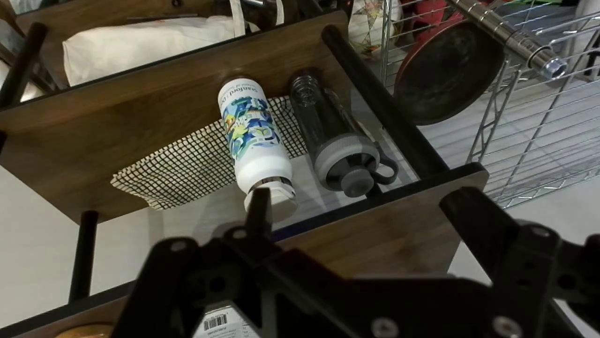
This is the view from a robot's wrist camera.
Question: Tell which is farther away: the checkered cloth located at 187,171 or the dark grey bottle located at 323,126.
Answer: The checkered cloth.

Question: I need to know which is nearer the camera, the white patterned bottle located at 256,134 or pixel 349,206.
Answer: Pixel 349,206.

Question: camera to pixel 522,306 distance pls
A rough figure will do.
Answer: About 0.08 m.

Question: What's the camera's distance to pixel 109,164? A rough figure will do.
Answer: About 0.61 m.

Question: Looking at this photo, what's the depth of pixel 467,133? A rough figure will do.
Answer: About 0.85 m.

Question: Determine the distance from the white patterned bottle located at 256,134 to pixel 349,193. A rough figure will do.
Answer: About 0.15 m.

